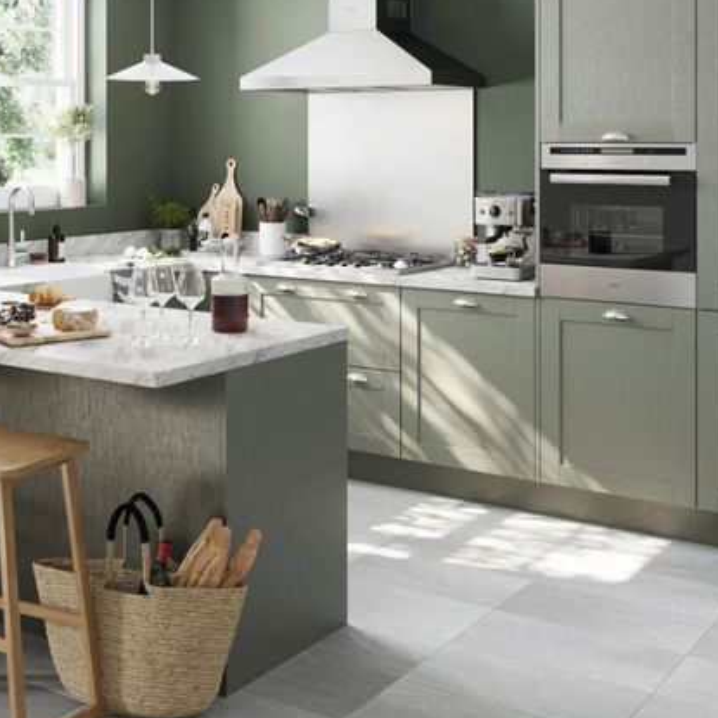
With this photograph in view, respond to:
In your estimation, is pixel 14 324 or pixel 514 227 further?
pixel 514 227

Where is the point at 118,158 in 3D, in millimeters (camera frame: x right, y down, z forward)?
(-1247, -1039, 6266)

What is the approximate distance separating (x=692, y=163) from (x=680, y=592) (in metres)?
1.53

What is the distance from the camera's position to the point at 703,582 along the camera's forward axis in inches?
174

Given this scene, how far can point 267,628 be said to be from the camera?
352 cm

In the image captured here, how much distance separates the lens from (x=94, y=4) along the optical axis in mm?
6084

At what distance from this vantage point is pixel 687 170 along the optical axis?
180 inches

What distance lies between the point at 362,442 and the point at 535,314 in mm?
1022

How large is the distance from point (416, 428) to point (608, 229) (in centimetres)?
121

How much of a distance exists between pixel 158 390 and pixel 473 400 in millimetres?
2058

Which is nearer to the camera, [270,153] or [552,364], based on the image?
[552,364]

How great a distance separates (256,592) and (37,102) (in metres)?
3.40

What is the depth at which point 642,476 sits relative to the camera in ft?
15.8

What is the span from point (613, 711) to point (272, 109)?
3791mm

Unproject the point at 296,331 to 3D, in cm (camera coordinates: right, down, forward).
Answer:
(-18, -8, 357)

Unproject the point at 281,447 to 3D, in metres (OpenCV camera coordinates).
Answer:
(-0.22, 0.25, 3.51)

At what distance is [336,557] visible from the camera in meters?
3.82

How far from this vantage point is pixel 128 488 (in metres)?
3.48

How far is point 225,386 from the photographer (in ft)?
10.7

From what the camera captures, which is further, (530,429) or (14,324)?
(530,429)

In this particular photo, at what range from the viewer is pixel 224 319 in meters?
3.52

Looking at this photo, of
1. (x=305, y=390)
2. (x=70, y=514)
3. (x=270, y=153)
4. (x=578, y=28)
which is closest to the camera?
(x=70, y=514)

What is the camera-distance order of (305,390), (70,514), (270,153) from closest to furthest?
(70,514) < (305,390) < (270,153)
